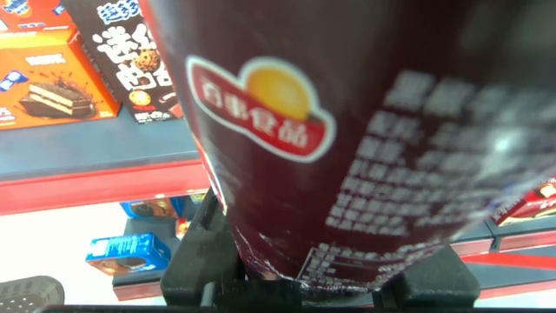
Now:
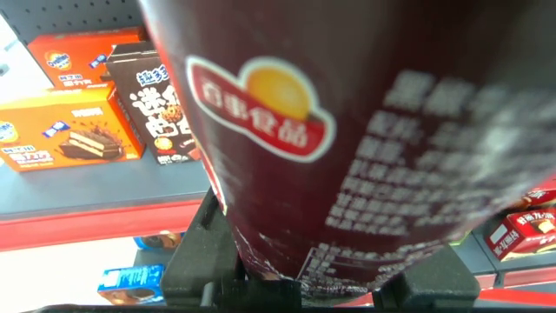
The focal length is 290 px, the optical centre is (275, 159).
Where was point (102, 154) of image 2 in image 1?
[71, 112]
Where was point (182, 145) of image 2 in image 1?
[161, 100]
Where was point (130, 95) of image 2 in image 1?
[93, 36]
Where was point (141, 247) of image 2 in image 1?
[130, 216]
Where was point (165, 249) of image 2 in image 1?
[156, 217]
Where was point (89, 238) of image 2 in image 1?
[62, 205]
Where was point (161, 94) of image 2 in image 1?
[131, 35]
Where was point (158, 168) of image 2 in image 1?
[136, 127]
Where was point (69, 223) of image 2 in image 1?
[37, 189]
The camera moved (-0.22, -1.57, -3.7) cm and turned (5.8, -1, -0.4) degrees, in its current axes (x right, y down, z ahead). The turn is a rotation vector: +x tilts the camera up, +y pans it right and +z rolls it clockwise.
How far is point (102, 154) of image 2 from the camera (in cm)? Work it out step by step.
In image 1: (71, 112)
Lens distortion: small
Without the rotation = (71, 112) rotated by (-5.8, 1, 0.4) degrees = (81, 141)
Disparity in x = 81 - 102 = -21 px
Pixels from centre = 81 - 275 = -194 px
Depth = (focal length · move right - pixels from centre · move ahead) / disparity = (290 · (-0.22) - (-194) · (-3.7)) / (-21) = (-63.8 - 717.8) / (-21) = -781.6 / (-21) = 37.2 cm
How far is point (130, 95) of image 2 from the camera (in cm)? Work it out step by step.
In image 1: (93, 36)
Lens distortion: small
Without the rotation = (93, 36) rotated by (-5.8, 1, 0.4) degrees = (107, 69)
Disparity in y = 69 - 95 = -26 px
Pixels from centre = 69 - 159 = -90 px
Depth = (focal length · move down - pixels from centre · move ahead) / disparity = (290 · (-1.57) - (-90) · (-3.7)) / (-26) = (-455.3 - 333) / (-26) = -788.3 / (-26) = 30.3 cm
